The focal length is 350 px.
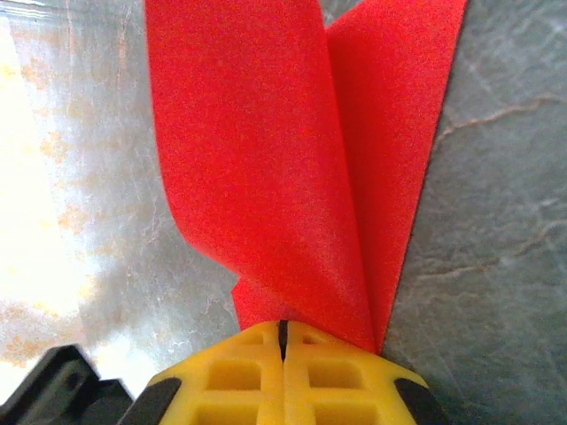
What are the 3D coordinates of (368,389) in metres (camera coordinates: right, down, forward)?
(0.015, 0.032, 0.061)

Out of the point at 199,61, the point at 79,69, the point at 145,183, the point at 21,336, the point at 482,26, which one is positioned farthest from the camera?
the point at 21,336

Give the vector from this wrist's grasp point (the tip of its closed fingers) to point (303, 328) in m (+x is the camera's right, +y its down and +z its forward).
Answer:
(0.004, -0.006, -0.009)

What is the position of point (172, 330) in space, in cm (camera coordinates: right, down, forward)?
(-6.2, 6.6, 18.7)

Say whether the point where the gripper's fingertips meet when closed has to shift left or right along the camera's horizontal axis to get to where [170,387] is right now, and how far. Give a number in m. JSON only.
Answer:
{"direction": "left", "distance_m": 0.021}

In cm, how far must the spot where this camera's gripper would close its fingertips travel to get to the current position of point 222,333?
5.1

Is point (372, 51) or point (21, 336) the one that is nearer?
point (372, 51)

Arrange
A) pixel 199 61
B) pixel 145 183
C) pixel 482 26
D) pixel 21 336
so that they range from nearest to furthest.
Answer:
pixel 482 26
pixel 199 61
pixel 145 183
pixel 21 336

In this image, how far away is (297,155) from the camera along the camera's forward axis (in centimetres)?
6.5

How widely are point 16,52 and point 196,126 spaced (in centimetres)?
71.2

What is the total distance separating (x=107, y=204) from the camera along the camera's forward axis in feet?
0.826

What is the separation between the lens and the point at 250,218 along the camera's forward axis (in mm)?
74

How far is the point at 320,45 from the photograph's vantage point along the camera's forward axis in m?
0.061

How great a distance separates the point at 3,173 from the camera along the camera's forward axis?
1.967 feet

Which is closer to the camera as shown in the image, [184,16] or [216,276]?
[184,16]

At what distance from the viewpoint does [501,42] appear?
4.6 centimetres

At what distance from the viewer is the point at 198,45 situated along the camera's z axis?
0.217 ft

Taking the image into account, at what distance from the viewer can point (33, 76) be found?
45.6 centimetres

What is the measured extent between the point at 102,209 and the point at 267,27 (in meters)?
0.254

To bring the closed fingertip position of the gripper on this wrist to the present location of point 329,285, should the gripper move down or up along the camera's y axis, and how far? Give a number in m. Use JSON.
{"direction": "up", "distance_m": 0.020}

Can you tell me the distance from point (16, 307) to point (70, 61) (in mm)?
542

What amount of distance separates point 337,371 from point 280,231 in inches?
1.24

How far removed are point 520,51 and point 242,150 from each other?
0.155 feet

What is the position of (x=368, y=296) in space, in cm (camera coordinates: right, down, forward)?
(1.7, 1.8, 7.0)

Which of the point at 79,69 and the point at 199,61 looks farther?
the point at 79,69

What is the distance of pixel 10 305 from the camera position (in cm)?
59.5
